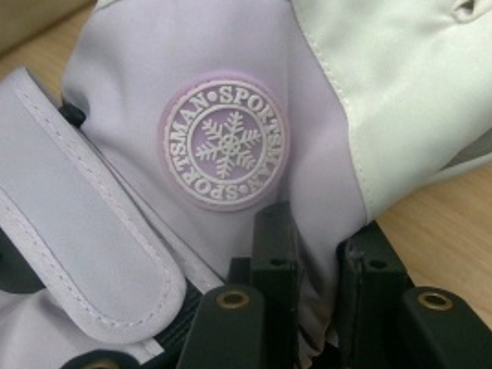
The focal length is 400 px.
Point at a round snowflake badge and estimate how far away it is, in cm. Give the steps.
Pixel: (224, 151)
Edges: (179, 95), (270, 186)
Size in pixels = √((270 − 179)² + (186 − 95)²) = 129 px
Real size ≈ 2.5 cm
Depth = focal length × real size ÷ size in pixels = 400 × 2.5 ÷ 129 = 7.8 cm
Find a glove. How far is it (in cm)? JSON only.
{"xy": [259, 103], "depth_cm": 7.8}
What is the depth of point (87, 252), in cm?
7.6
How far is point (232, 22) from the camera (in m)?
0.076
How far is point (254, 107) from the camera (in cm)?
7.8
